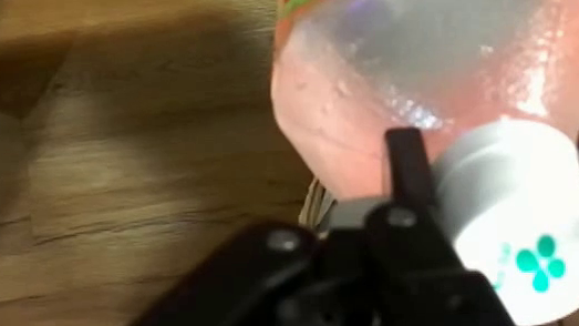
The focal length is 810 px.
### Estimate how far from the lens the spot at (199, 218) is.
~96.0 centimeters.

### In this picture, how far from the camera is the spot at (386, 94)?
~18.5 centimeters.

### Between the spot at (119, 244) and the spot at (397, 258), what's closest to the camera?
The spot at (397, 258).

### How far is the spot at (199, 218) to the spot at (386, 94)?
~78.9 centimeters.

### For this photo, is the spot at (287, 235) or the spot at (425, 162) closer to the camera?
The spot at (287, 235).

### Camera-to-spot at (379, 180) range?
~19.0 centimeters.

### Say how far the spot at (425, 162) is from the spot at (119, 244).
~84.5 centimeters.

